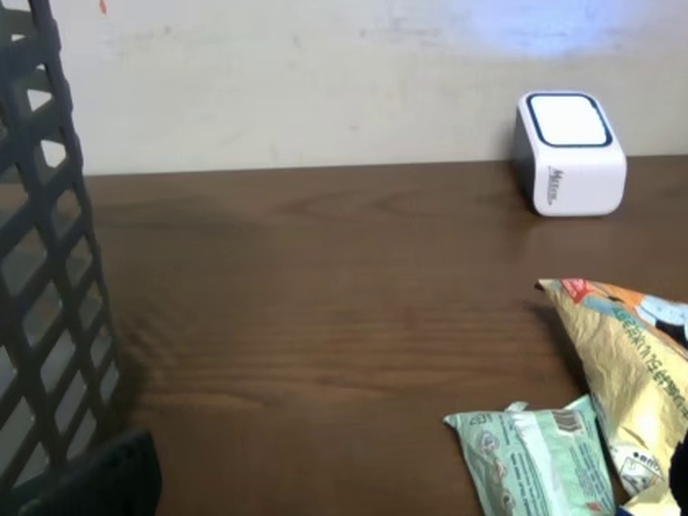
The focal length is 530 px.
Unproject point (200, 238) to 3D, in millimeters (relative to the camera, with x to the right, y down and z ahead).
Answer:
(-121, -17, 479)

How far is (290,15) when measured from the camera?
1.727 ft

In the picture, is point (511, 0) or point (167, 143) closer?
point (511, 0)

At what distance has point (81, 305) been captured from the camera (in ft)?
0.776

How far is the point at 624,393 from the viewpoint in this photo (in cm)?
24.6

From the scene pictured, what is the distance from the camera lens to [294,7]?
20.58 inches

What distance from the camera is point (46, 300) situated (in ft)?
0.692

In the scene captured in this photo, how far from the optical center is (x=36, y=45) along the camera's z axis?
0.659 feet

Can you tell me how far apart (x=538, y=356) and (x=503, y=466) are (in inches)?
4.67

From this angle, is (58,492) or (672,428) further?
(672,428)

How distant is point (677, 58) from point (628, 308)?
41.5 centimetres

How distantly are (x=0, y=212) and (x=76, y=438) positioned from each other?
10.5cm

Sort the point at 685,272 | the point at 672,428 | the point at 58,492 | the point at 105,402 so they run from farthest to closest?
the point at 685,272 > the point at 105,402 > the point at 672,428 > the point at 58,492

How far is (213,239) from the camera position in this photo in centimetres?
47.5

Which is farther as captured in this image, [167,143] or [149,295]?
[167,143]

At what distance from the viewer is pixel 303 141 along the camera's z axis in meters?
0.589

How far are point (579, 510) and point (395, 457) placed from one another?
0.099m

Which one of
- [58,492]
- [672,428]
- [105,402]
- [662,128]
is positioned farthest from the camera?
[662,128]

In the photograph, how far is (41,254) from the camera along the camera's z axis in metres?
0.204

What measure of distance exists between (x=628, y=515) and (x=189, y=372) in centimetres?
25.4

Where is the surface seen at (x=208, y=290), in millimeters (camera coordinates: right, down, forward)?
(-98, 24, 412)

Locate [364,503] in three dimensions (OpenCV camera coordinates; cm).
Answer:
(1.1, 11.9, 25.6)

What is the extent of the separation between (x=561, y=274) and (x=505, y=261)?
0.046 meters
